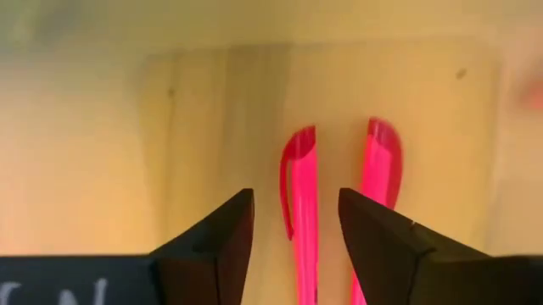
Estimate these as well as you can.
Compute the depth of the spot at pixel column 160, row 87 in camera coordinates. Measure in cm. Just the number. 12.1
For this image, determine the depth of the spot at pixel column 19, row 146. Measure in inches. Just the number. 5.0
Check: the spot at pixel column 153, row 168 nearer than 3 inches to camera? nope
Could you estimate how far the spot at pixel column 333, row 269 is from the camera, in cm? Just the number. 13.6
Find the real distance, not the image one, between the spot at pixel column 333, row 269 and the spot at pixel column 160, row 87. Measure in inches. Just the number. 4.7
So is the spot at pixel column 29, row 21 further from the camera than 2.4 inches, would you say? yep
